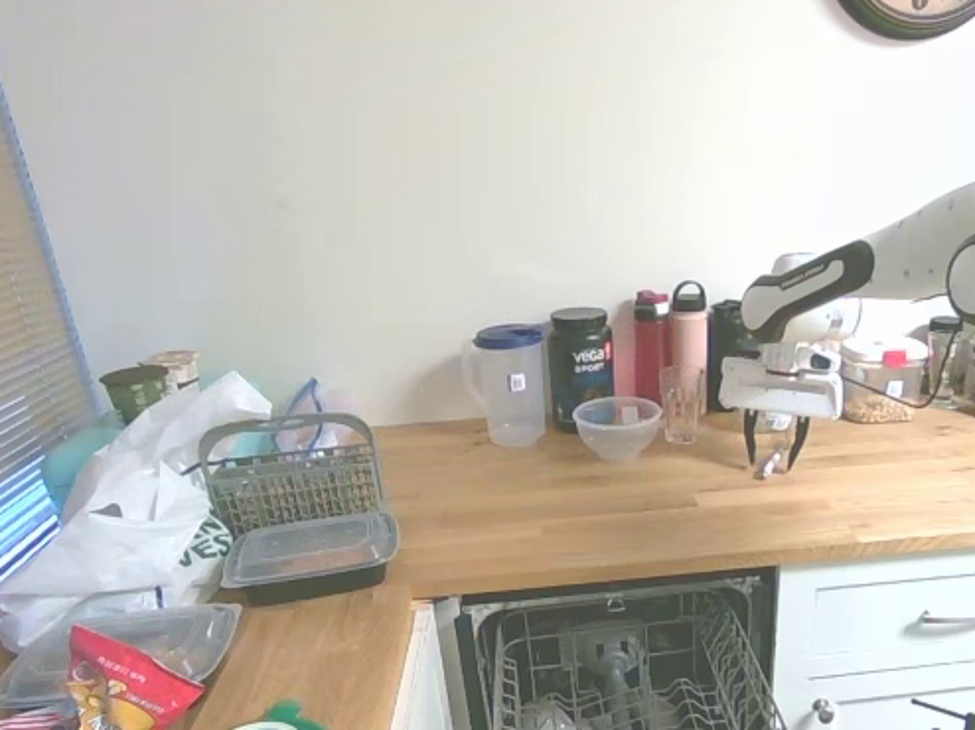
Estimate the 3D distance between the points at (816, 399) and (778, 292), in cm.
24.3
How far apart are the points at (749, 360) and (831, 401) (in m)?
0.15
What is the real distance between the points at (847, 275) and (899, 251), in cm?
6.5
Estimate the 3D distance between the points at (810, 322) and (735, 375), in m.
0.20
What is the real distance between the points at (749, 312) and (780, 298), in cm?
6.0
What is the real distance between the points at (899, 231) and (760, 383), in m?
0.39
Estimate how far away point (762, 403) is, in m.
1.30
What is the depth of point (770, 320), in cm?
110.7
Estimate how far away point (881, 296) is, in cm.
98.8
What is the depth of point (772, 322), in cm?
110.7
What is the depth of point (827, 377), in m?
1.24
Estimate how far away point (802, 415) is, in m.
1.28
